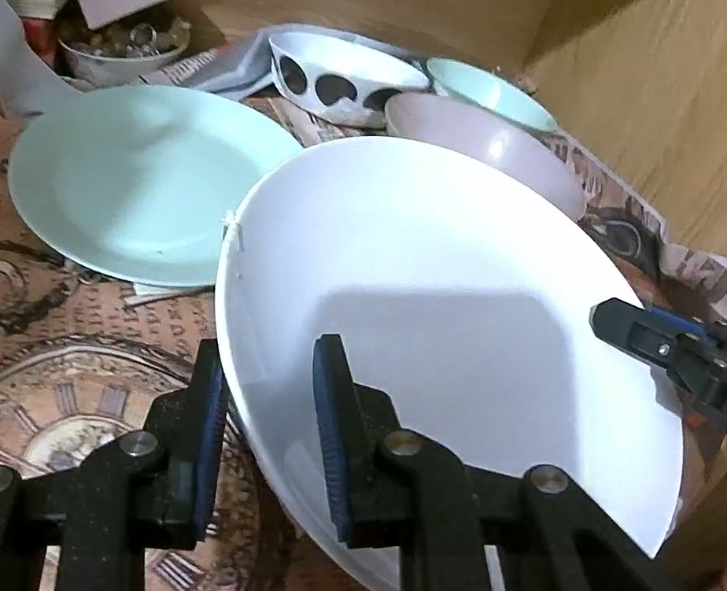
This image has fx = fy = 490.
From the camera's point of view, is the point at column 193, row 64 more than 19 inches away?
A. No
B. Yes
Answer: A
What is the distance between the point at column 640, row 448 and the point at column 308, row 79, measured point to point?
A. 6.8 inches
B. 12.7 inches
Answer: B
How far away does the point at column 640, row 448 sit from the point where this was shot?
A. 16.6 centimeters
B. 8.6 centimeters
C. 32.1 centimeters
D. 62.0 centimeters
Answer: A
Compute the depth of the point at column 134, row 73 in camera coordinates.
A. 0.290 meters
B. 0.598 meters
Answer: A
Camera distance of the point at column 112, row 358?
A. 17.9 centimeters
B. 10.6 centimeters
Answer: A
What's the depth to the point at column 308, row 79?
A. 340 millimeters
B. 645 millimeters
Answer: A
